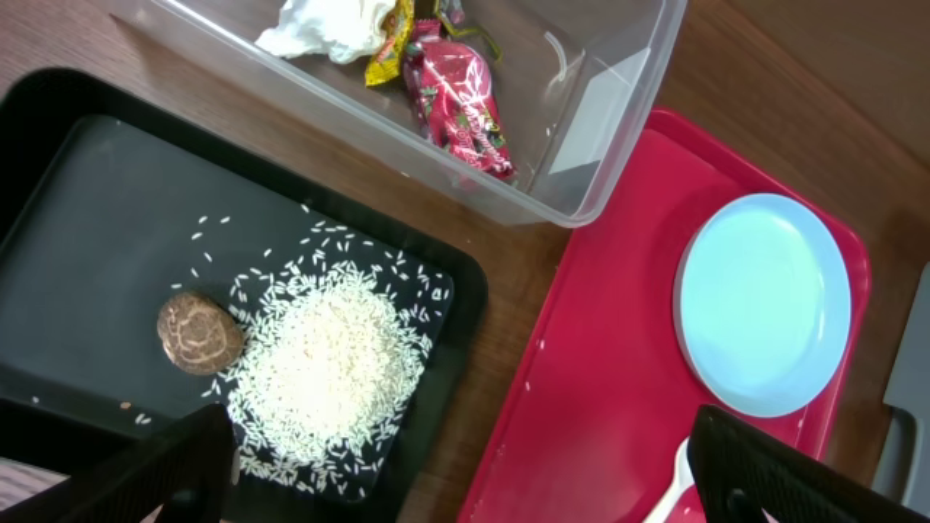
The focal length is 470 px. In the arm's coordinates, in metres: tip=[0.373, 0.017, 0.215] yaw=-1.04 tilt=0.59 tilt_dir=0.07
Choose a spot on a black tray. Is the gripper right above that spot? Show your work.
Black tray: pixel (66, 111)
Going straight down, the gripper lands at: (366, 336)
Error right in the picture ≈ -0.168 m
Error up in the picture ≈ 0.127 m
Picture right, in the arm's axes = (cos(yaw), sin(yaw)) = (cos(-1.04), sin(-1.04)) = (0.506, -0.862)
Picture up, in the arm's axes = (-sin(yaw), cos(yaw)) = (0.862, 0.506)
Move = error right × picture right + error up × picture up = -0.168 × (0.506, -0.862) + 0.127 × (0.862, 0.506) = (0.024, 0.209) m
Target = tip + move = (0.373, 0.017) + (0.024, 0.209) = (0.397, 0.226) m
Distance to move = √(0.024² + 0.209²) = 0.210 m
Lined up (within 0.02 m)? 0.210 ≥ 0.02, so no
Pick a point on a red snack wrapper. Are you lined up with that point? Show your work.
Red snack wrapper: pixel (446, 73)
Going straight down, the gripper lands at: (366, 336)
Error right in the picture ≈ 0.043 m
Error up in the picture ≈ 0.167 m
Picture right, in the arm's axes = (cos(yaw), sin(yaw)) = (cos(-1.04), sin(-1.04)) = (0.506, -0.862)
Picture up, in the arm's axes = (-sin(yaw), cos(yaw)) = (0.862, 0.506)
Move = error right × picture right + error up × picture up = 0.043 × (0.506, -0.862) + 0.167 × (0.862, 0.506) = (0.166, 0.047) m
Target = tip + move = (0.373, 0.017) + (0.166, 0.047) = (0.539, 0.064) m
Distance to move = √(0.166² + 0.047²) = 0.173 m
Lined up (within 0.02 m)? 0.173 ≥ 0.02, so no
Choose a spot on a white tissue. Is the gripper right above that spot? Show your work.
White tissue: pixel (330, 28)
Going straight down, the gripper lands at: (366, 336)
Error right in the picture ≈ -0.028 m
Error up in the picture ≈ 0.189 m
Picture right, in the arm's axes = (cos(yaw), sin(yaw)) = (cos(-1.04), sin(-1.04)) = (0.506, -0.862)
Picture up, in the arm's axes = (-sin(yaw), cos(yaw)) = (0.862, 0.506)
Move = error right × picture right + error up × picture up = -0.028 × (0.506, -0.862) + 0.189 × (0.862, 0.506) = (0.149, 0.120) m
Target = tip + move = (0.373, 0.017) + (0.149, 0.120) = (0.522, 0.137) m
Distance to move = √(0.149² + 0.120²) = 0.191 m
Lined up (within 0.02 m)? 0.191 ≥ 0.02, so no
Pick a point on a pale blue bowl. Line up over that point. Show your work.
Pale blue bowl: pixel (763, 281)
Going straight down, the gripper lands at: (366, 336)
Error right in the picture ≈ 0.341 m
Error up in the picture ≈ 0.041 m
Picture right, in the arm's axes = (cos(yaw), sin(yaw)) = (cos(-1.04), sin(-1.04)) = (0.506, -0.862)
Picture up, in the arm's axes = (-sin(yaw), cos(yaw)) = (0.862, 0.506)
Move = error right × picture right + error up × picture up = 0.341 × (0.506, -0.862) + 0.041 × (0.862, 0.506) = (0.208, -0.273) m
Target = tip + move = (0.373, 0.017) + (0.208, -0.273) = (0.581, -0.256) m
Distance to move = √(0.208² + (-0.273)²) = 0.343 m
Lined up before moving (within 0.02 m)? 0.343 ≥ 0.02, so no
